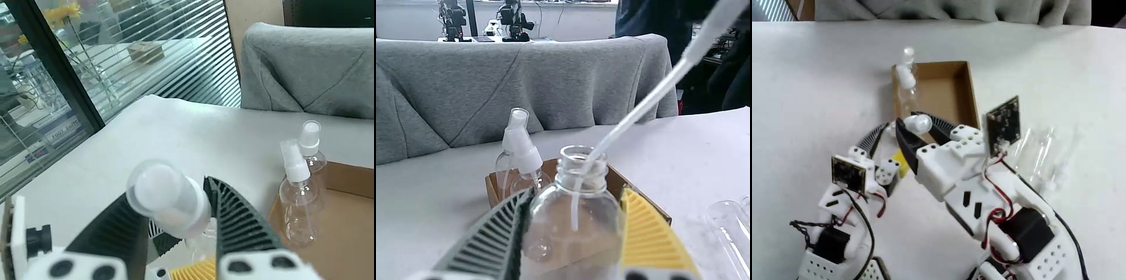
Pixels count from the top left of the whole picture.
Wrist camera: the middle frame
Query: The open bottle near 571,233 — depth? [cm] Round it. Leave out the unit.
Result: 10
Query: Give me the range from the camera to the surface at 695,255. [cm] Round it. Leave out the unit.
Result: 28
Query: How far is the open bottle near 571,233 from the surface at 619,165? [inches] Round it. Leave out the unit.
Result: 14
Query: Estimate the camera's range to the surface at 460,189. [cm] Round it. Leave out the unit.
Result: 42
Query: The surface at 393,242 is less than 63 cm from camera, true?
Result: Yes.
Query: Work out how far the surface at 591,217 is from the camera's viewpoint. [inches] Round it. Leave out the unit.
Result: 4
